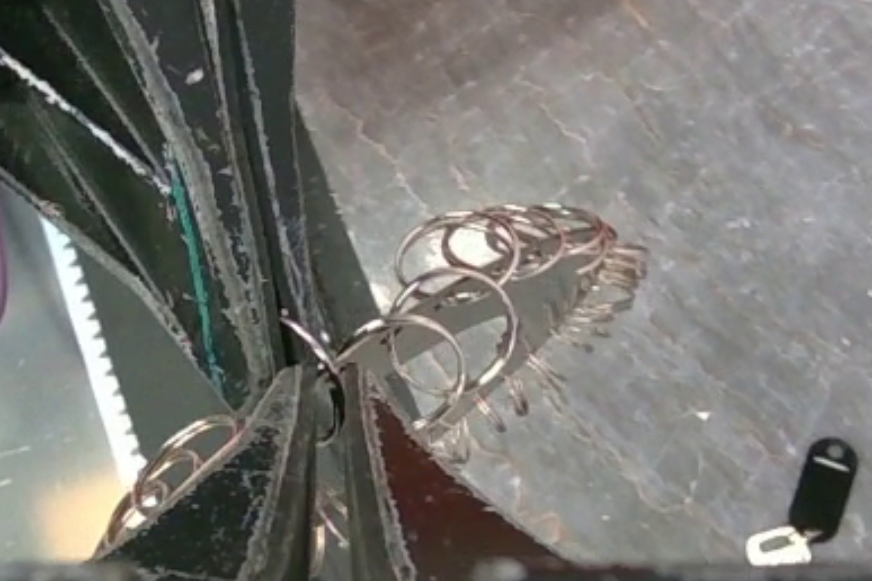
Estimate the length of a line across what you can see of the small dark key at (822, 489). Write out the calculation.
True span ≈ 4.7 cm
Opposite edges: (808, 538), (838, 439)
Span in pixels = sqrt((838 - 808)^2 + (538 - 439)^2) = 103 px
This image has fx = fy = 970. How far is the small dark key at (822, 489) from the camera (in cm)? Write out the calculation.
Distance = focal length * true span / span in pixels = 970 * 4.7 / 103 = 44.3 cm
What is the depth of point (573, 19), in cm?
50.6
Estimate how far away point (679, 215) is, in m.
0.476
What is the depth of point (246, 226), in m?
0.141
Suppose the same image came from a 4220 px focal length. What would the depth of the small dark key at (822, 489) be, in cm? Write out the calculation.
Distance = focal length * true span / span in pixels = 4220 * 4.7 / 103 = 192.6 cm
